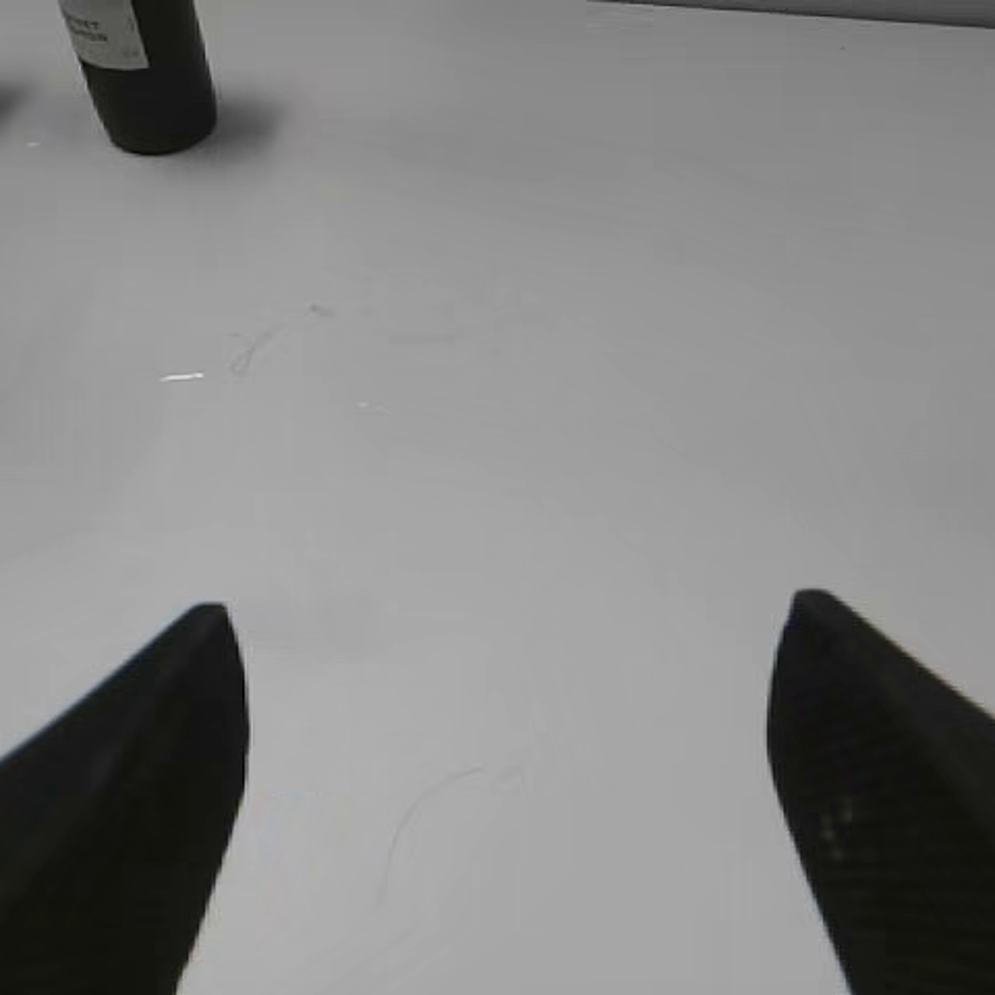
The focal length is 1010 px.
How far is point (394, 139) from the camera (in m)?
0.536
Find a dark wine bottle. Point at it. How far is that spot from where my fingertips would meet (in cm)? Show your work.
Where the fingertips would meet: at (514, 673), depth: about 12.1 cm
Dark wine bottle: at (139, 46), depth: about 48.0 cm
Forward = object depth - fingertip depth = 48.0 - 12.1 = 35.9 cm
Right of the fingertips: about -17.9 cm
Down from the fingertips: about -21.9 cm
Straight-line distance = sqrt(forward^2 + right^2 + down^2) = sqrt(35.9^2 + (-17.9)^2 + (-21.9)^2) = 45.7 cm
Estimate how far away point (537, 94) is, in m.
0.565
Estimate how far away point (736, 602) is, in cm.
36.2
